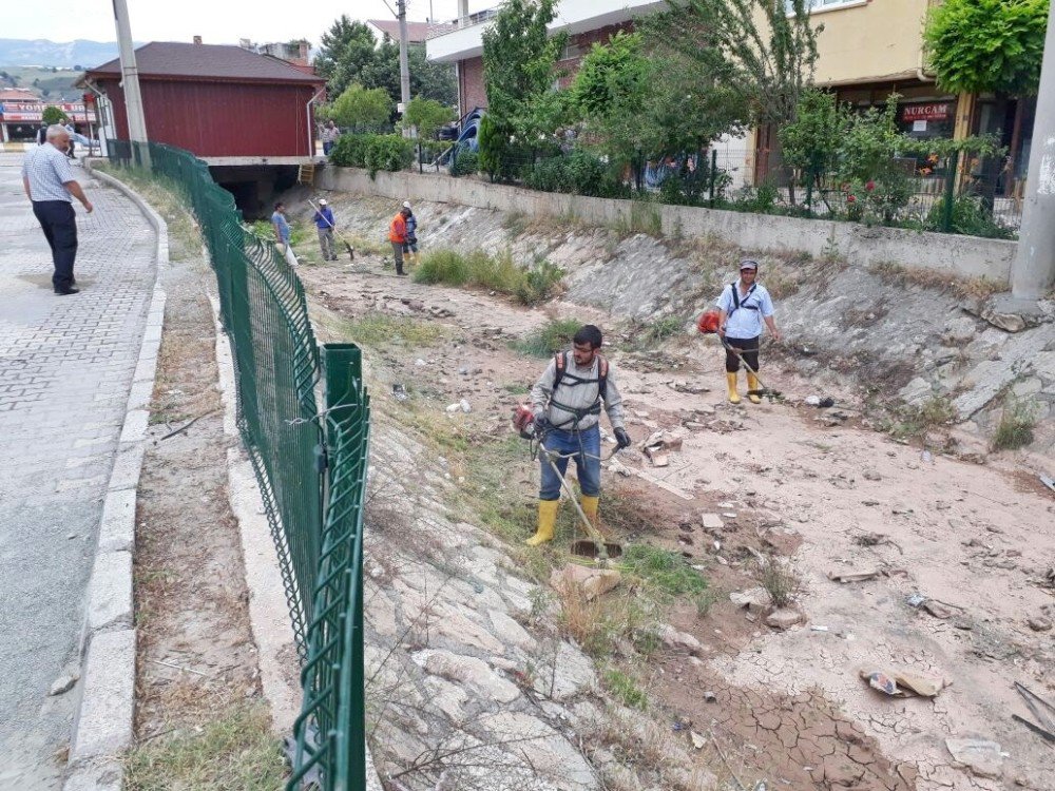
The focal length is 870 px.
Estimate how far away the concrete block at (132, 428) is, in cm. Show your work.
Edges: (138, 410), (131, 442)
Physical span ~ 22.7 cm
Apparent span = sqrt((138 - 131)**2 + (442 - 410)**2) = 33 px
Distance = focal length * physical span / apparent span = 870 * 22.7 / 33 = 598.5 cm
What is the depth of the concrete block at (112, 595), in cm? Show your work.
Edges: (110, 552), (110, 626)
Physical span ~ 33.0 cm
Apparent span = 626 - 552 = 74 px
Distance = focal length * physical span / apparent span = 870 * 33.0 / 74 = 388.0 cm
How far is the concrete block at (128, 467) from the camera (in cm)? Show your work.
Edges: (130, 446), (122, 490)
Physical span ~ 27.2 cm
Apparent span = sqrt((130 - 122)**2 + (490 - 446)**2) = 45 px
Distance = focal length * physical span / apparent span = 870 * 27.2 / 45 = 525.9 cm
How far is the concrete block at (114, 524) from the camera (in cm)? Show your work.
Edges: (118, 490), (115, 551)
Physical span ~ 31.9 cm
Apparent span = sqrt((118 - 115)**2 + (551 - 490)**2) = 61 px
Distance = focal length * physical span / apparent span = 870 * 31.9 / 61 = 455.0 cm
